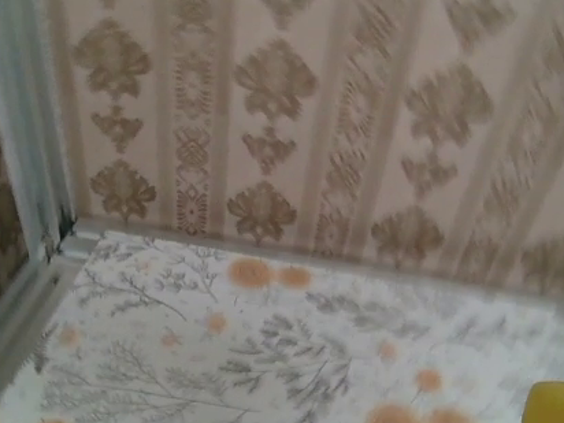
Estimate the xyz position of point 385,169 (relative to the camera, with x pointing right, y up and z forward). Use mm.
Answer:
(91, 37, 479)

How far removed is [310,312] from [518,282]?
0.221 metres

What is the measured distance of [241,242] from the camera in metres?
0.537

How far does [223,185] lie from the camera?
510 millimetres

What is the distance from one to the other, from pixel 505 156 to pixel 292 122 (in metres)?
0.181

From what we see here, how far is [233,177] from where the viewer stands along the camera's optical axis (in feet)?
1.652

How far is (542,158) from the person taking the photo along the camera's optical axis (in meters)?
0.454

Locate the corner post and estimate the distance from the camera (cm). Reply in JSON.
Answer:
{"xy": [10, 63], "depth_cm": 42.7}

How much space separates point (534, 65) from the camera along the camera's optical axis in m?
0.411

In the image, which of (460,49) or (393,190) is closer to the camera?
(460,49)

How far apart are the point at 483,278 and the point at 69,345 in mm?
388

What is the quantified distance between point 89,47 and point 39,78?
0.055 m

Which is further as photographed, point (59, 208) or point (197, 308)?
point (59, 208)

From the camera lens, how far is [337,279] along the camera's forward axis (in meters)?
0.493

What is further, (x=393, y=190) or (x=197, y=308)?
(x=393, y=190)

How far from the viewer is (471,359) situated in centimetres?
43.5

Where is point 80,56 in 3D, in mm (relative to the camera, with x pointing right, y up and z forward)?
(-175, 134, 449)

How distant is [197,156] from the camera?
0.495 meters
